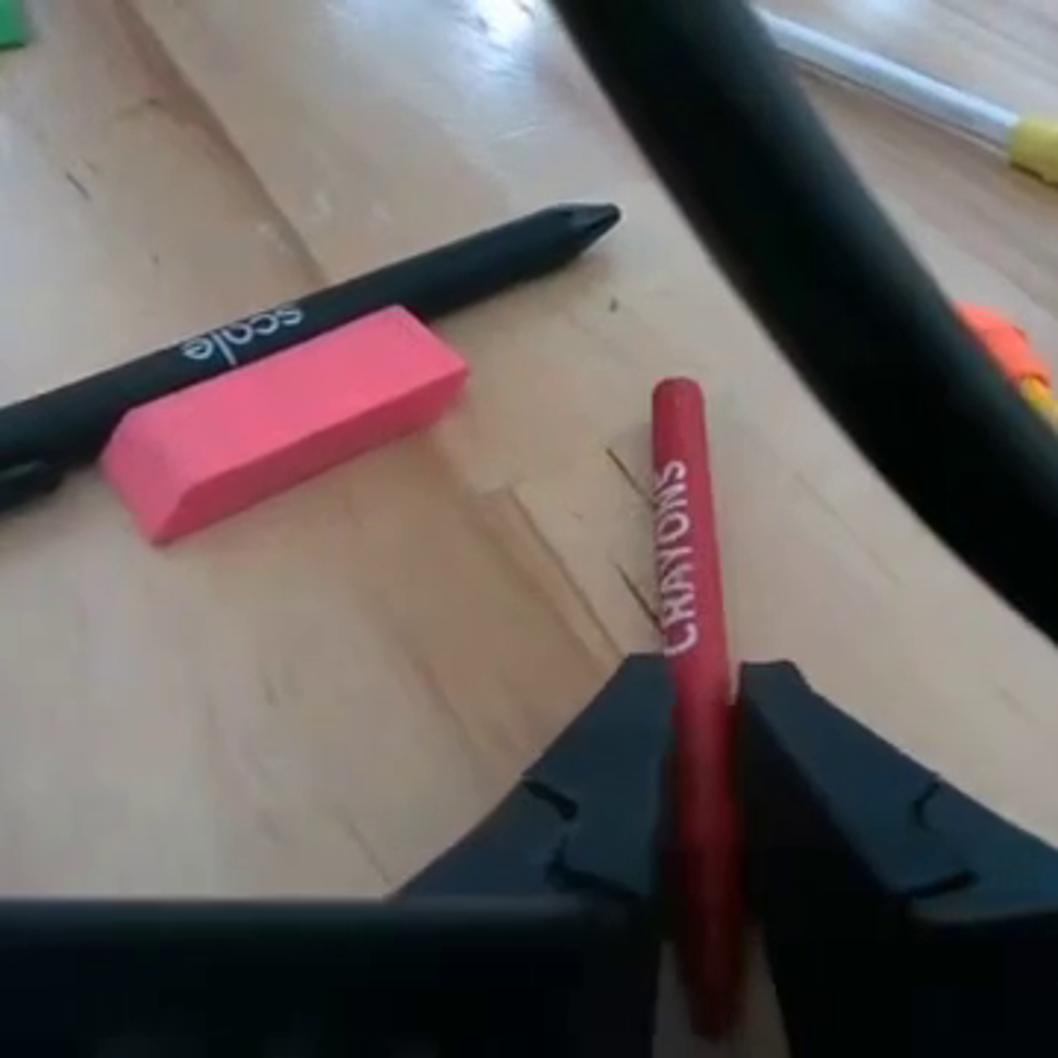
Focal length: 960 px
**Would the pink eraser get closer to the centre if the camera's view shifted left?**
Yes.

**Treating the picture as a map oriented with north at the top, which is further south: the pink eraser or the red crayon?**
The red crayon.

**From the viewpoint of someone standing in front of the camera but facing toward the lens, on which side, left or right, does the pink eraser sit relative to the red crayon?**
Right.

